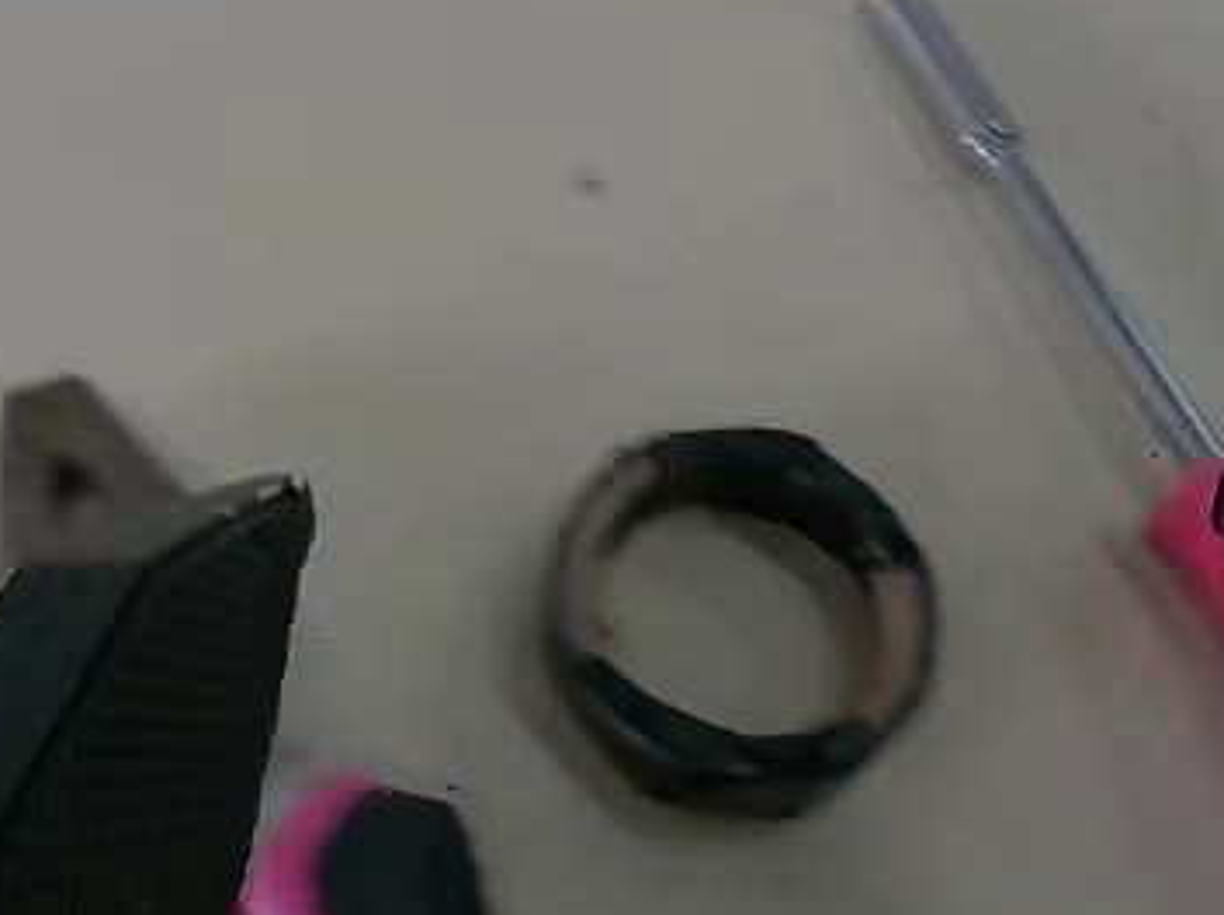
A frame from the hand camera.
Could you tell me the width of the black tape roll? approx. 4.2 cm
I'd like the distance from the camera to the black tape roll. approx. 15.5 cm
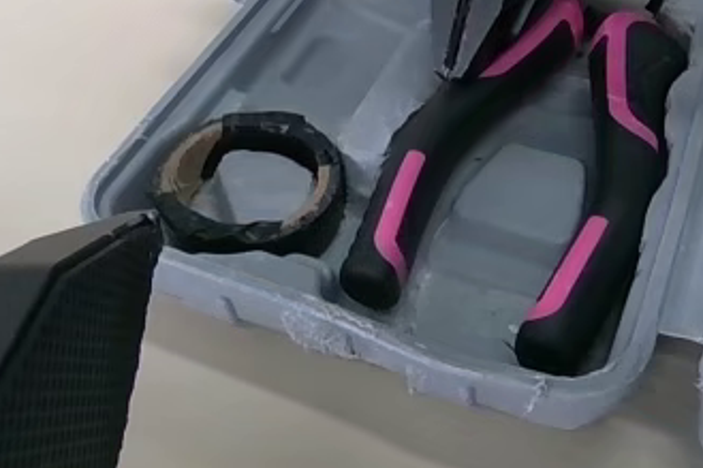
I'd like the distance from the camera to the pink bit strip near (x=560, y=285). approx. 15.6 cm
